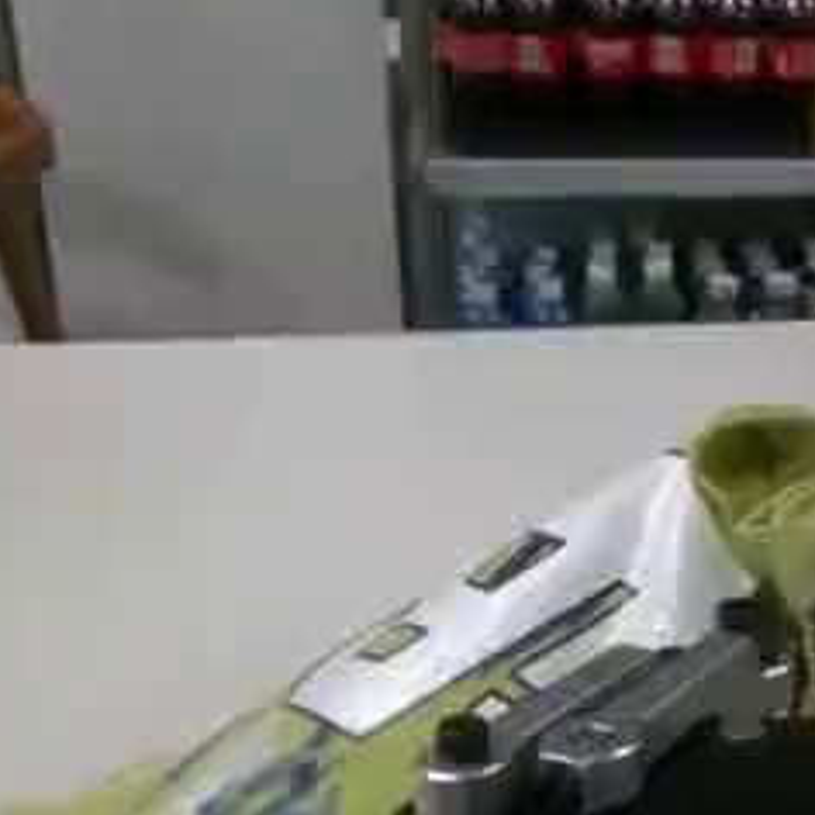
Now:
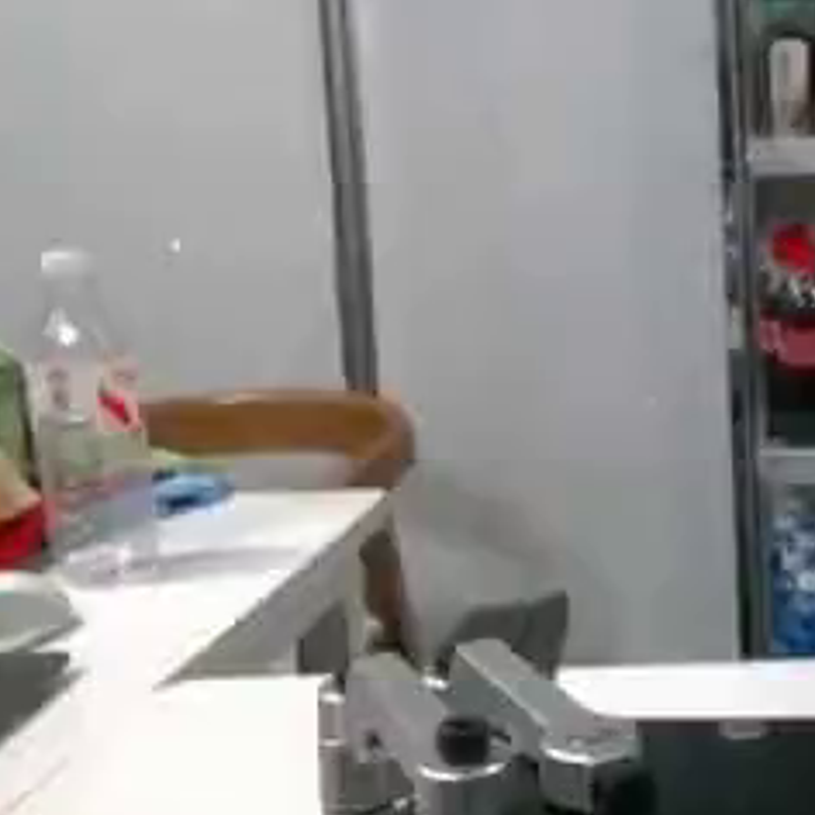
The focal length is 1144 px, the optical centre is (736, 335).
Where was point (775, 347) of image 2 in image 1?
[446, 51]
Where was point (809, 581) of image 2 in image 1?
[484, 295]
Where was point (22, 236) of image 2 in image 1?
out of view
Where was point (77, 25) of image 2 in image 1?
out of view
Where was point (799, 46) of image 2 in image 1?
out of view
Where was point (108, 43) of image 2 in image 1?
out of view
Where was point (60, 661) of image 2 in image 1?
out of view
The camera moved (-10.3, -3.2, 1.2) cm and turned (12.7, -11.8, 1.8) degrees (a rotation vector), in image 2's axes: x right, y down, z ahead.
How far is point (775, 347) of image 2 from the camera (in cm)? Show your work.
Match in image 1: (446, 51)
Lens distortion: small
Without the rotation = (446, 51) rotated by (-12.7, 11.8, -1.8) degrees = (689, 320)
Disparity in x = 689 - 775 = -86 px
Pixels from centre = 689 - 736 = -47 px
Depth = (focal length * move right - pixels from centre * move ahead) / disparity = (1144 * (-10.3) - (-47) * 1.2) / (-86) = (-11783.2 - (-56.4)) / (-86) = -11726.8 / (-86) = 136.4 cm
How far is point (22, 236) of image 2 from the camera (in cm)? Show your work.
Match in image 1: out of view, so can't triangulate
Depth by eye: about 190.7 cm
